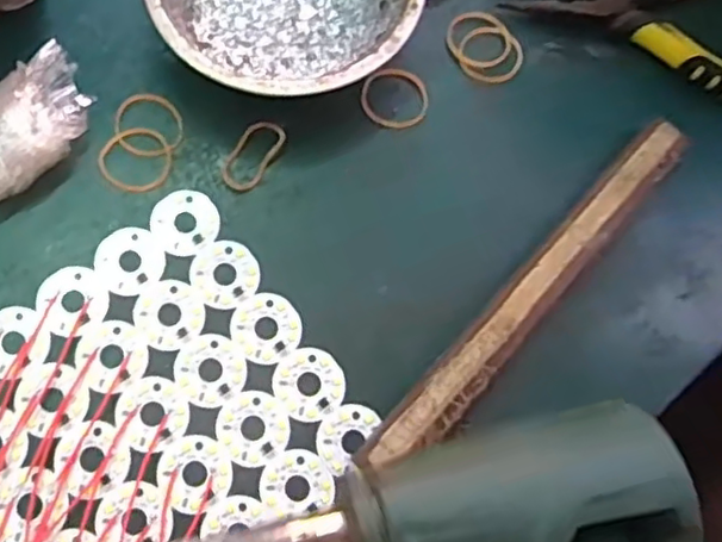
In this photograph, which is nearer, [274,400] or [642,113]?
[274,400]

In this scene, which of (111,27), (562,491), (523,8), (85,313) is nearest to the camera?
(562,491)

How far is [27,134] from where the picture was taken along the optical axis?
0.987ft

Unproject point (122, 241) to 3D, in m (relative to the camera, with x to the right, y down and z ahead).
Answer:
(-0.109, -0.014, 0.323)

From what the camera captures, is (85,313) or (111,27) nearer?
(85,313)

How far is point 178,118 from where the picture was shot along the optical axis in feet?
1.118

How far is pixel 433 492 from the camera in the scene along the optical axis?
7.39 inches

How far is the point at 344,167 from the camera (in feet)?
1.149

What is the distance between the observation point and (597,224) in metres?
0.349

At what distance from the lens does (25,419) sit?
0.975 feet

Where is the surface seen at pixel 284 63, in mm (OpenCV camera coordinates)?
(-38, -102, 354)

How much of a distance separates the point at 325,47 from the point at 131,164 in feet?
0.367

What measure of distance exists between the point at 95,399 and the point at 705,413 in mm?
846

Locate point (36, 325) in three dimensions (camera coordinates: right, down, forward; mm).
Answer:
(-143, 24, 307)

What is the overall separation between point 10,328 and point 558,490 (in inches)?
9.14

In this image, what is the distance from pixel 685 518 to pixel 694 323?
0.179 meters

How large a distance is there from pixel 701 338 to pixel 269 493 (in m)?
0.206

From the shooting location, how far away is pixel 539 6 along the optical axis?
38.0 cm

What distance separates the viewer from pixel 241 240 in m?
0.333

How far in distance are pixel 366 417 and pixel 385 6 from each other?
0.194m

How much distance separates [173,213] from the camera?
1.081 ft

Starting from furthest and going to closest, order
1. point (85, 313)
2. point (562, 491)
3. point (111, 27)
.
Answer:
point (111, 27) > point (85, 313) > point (562, 491)

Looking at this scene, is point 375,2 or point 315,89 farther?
point 375,2
